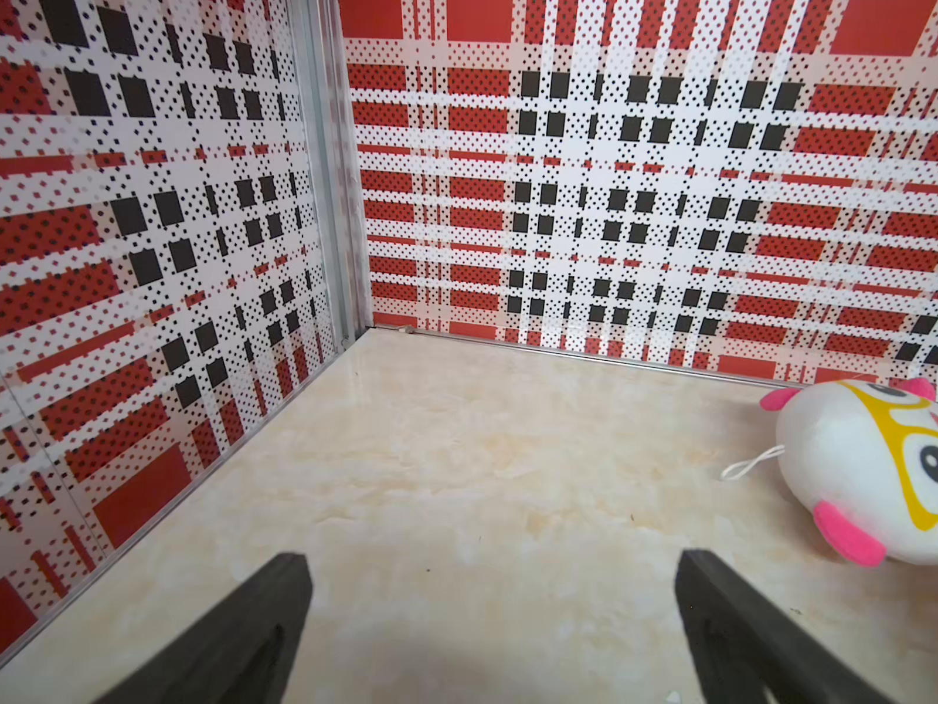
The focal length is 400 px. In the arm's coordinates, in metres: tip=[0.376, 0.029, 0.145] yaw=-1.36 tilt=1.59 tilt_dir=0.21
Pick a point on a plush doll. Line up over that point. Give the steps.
Plush doll: pixel (913, 477)
Spot straight below the gripper: below the picture
Error right in the picture ≈ 0.260 m
Error up in the picture ≈ 0.118 m
Picture right, in the arm's axes = (cos(yaw), sin(yaw)) = (cos(-1.36), sin(-1.36)) = (0.209, -0.978)
Picture up, in the arm's axes = (-sin(yaw), cos(yaw)) = (0.978, 0.209)
Move = error right × picture right + error up × picture up = 0.260 × (0.209, -0.978) + 0.118 × (0.978, 0.209) = (0.170, -0.230) m
New position = tip + move = (0.376, 0.029) + (0.170, -0.230) = (0.546, -0.201) m
Length of the move = √(0.170² + (-0.230)²) = 0.286 m
Lined up already (within 0.02 m)? 0.286 ≥ 0.02, so no
